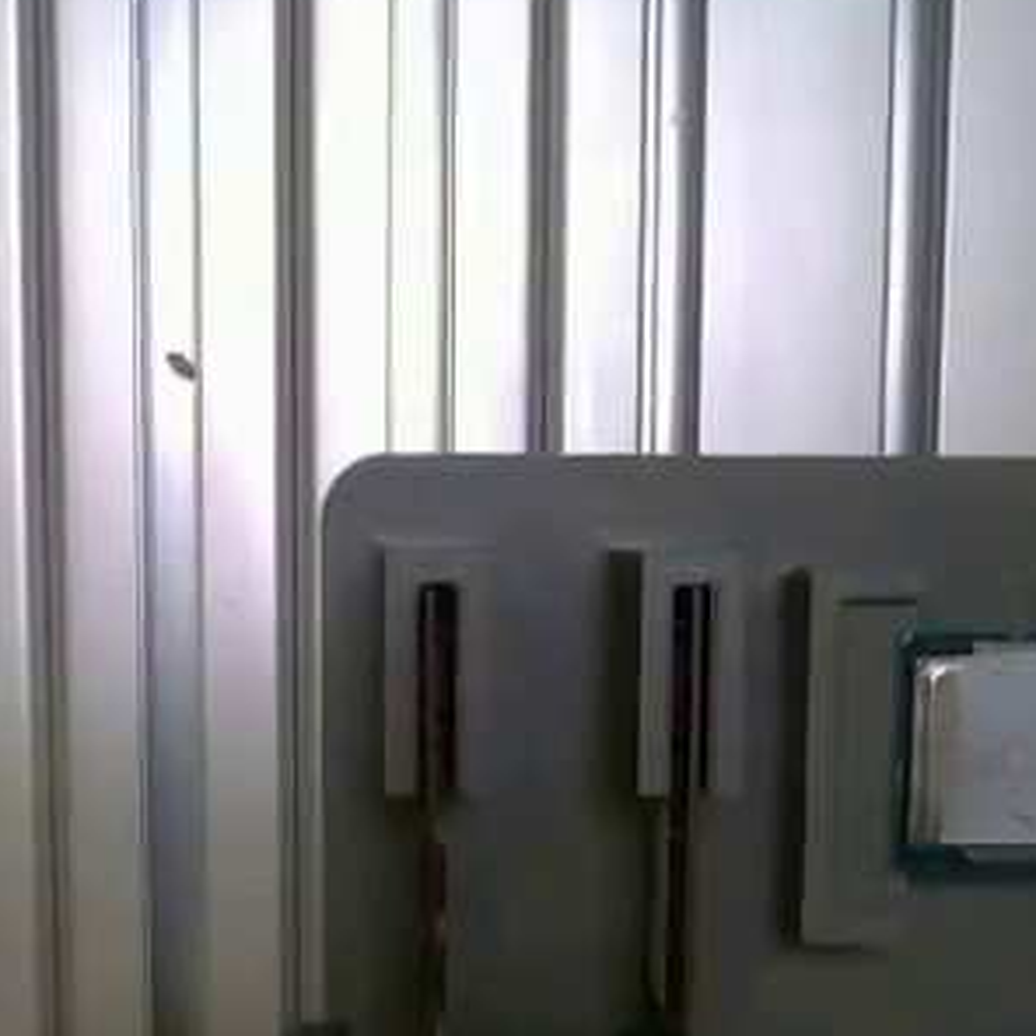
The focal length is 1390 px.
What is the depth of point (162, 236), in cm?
21.6
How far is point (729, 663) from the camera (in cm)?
19.6
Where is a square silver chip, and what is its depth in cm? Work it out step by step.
Location: (1020, 719)
Endpoints: (1015, 642), (1015, 859)
Size in pixels = 859 - 642 = 217 px
Actual size ≈ 3.3 cm
Depth = focal length * actual size / size in pixels = 1390 * 3.3 / 217 = 21.1 cm
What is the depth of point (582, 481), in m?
0.212
